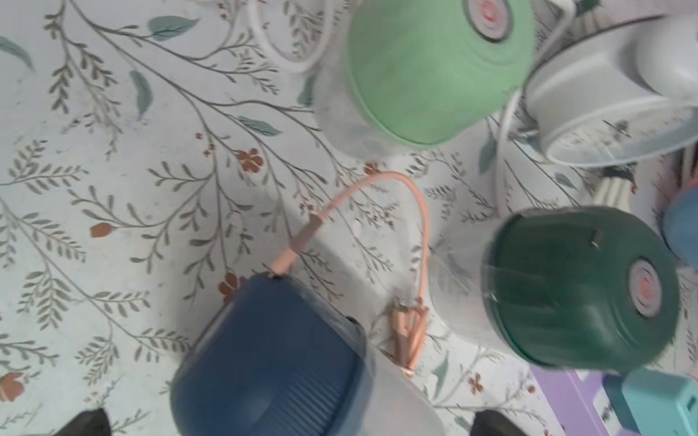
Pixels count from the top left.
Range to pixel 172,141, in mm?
It's roughly 211 millimetres from the lens.
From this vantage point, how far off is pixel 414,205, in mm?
284 millimetres.
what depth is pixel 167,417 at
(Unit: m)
I'd estimate 0.194 metres.
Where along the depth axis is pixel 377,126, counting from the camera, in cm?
It's roughly 21.4 centimetres from the lens.
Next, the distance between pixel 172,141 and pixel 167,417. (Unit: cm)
Around 14.1 centimetres.
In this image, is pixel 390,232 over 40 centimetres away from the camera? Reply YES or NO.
NO.
